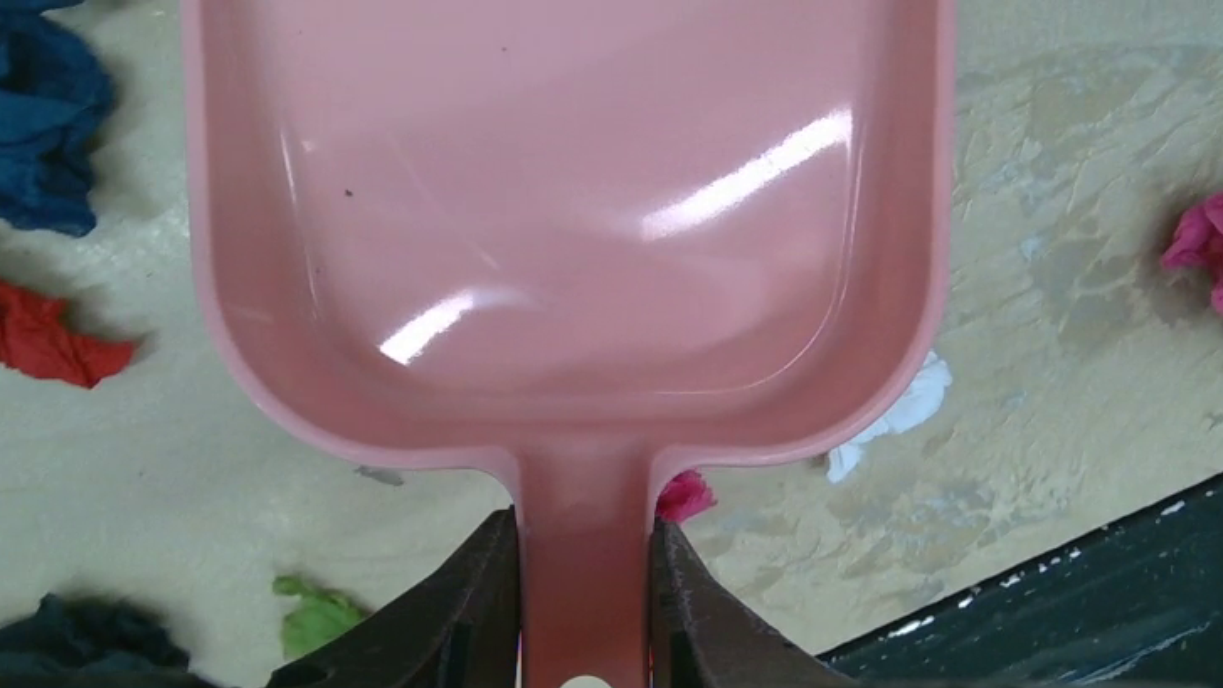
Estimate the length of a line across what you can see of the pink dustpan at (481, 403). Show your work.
Real span ≈ 12.2 cm
Endpoints: (258, 403), (890, 403)
Apparent span = 890 − 258 = 632 px
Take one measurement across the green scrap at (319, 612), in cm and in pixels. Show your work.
Real span ≈ 2.5 cm
Endpoints: (284, 618), (362, 607)
Apparent span = √((362 − 284)² + (618 − 607)²) = 79 px
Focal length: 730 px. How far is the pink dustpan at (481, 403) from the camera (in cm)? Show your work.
Distance = focal length × real span / apparent span = 730 × 12.2 / 632 = 14.1 cm
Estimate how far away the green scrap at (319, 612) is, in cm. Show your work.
Distance = focal length × real span / apparent span = 730 × 2.5 / 79 = 23.1 cm
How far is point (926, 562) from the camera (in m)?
0.274
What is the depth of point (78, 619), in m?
0.216
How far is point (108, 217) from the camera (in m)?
0.188
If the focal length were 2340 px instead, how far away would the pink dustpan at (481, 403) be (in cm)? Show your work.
Distance = focal length × real span / apparent span = 2340 × 12.2 / 632 = 45.2 cm
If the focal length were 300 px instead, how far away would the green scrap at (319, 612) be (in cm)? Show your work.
Distance = focal length × real span / apparent span = 300 × 2.5 / 79 = 9.5 cm
